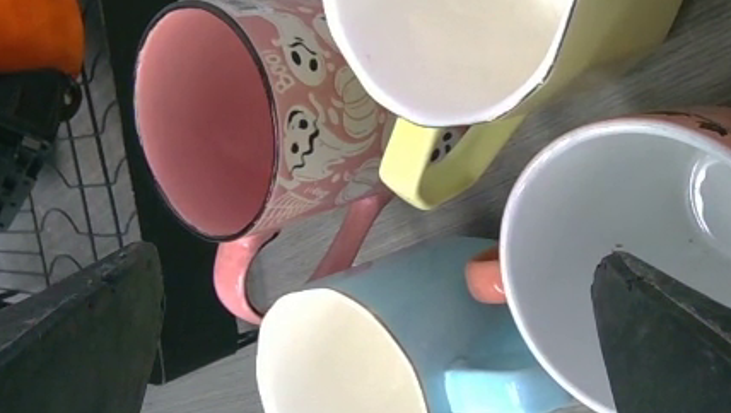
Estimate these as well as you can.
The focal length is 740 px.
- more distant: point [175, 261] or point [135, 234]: Point [135, 234]
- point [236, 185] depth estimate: 277 millimetres
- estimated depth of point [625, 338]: 128 millimetres
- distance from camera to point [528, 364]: 220 millimetres
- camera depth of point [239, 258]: 280 millimetres
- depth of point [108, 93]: 487 millimetres
